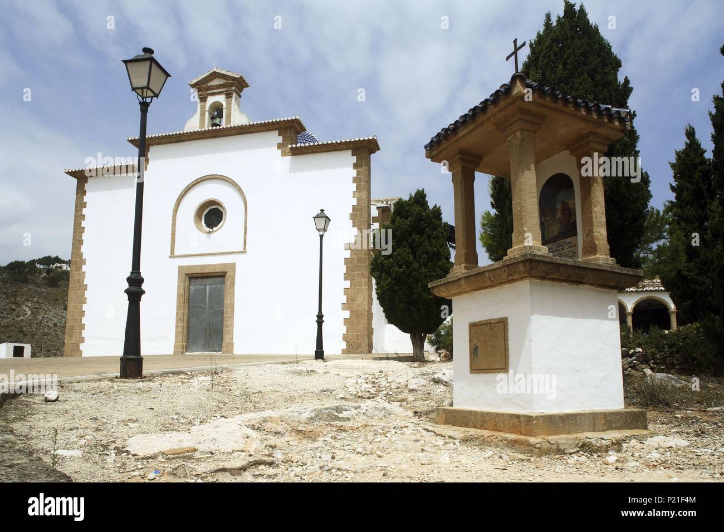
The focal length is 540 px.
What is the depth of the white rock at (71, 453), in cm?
384.6
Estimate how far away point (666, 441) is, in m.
4.629
